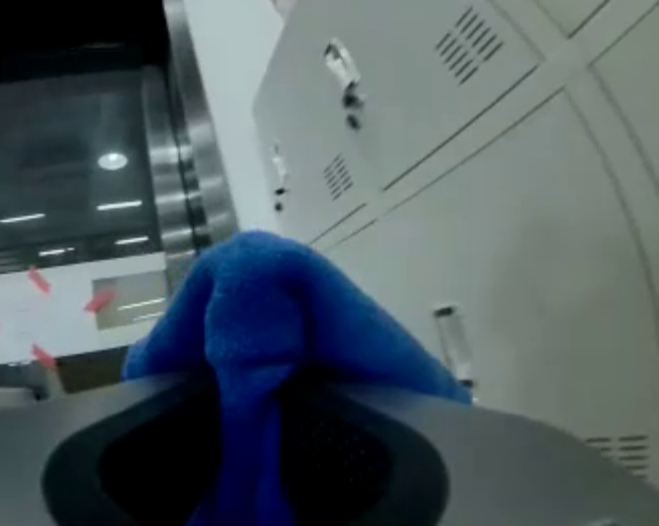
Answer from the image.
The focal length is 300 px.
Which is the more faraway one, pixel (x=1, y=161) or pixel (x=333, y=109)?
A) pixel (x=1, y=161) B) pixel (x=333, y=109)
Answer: A) pixel (x=1, y=161)
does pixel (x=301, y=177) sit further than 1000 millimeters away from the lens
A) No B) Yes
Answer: A) No
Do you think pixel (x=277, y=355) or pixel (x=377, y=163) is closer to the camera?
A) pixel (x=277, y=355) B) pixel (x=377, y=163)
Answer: A) pixel (x=277, y=355)
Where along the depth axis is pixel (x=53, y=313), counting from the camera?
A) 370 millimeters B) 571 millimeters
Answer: B) 571 millimeters
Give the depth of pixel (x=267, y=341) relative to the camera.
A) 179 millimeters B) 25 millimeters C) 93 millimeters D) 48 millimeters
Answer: C) 93 millimeters
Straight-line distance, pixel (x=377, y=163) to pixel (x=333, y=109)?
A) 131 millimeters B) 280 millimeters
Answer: A) 131 millimeters
